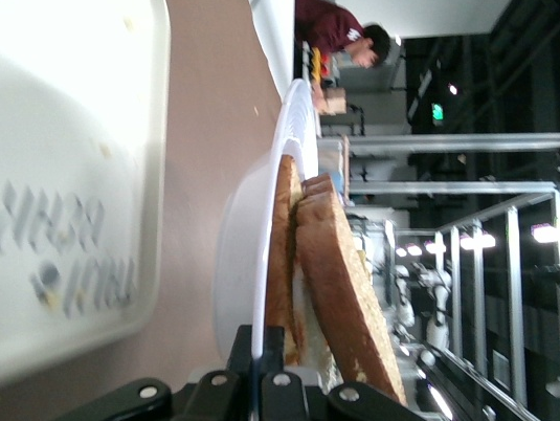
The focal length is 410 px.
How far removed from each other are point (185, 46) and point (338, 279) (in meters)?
0.339

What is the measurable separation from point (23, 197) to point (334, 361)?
166 mm

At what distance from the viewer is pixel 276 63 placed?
104.5 cm

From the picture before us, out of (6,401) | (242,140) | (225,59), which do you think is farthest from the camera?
(242,140)

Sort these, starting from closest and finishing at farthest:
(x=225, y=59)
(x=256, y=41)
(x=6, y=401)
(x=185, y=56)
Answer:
1. (x=6, y=401)
2. (x=185, y=56)
3. (x=225, y=59)
4. (x=256, y=41)

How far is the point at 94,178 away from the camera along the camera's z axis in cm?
25.4

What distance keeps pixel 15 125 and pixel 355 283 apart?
173 millimetres

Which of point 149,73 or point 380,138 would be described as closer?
point 149,73

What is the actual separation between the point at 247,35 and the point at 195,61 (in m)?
0.287

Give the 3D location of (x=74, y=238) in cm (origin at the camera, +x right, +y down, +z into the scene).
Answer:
(-11.8, 1.6, 23.5)

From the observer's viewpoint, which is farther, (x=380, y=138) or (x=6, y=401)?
(x=380, y=138)

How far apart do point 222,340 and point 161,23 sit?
274 millimetres

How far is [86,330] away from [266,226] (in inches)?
6.64

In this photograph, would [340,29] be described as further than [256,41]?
Yes

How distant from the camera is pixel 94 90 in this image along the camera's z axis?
0.254m

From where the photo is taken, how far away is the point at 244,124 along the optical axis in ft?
2.177

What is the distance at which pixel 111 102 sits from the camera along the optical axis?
0.892 feet

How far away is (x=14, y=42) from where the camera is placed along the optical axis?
19.1 cm

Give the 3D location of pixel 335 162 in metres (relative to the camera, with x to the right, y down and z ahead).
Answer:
(0.158, -0.135, 1.154)

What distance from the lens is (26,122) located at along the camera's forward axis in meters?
0.199

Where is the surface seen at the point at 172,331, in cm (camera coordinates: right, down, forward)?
(-10.0, 11.3, 37.9)

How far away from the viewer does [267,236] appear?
0.137 meters

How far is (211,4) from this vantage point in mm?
494
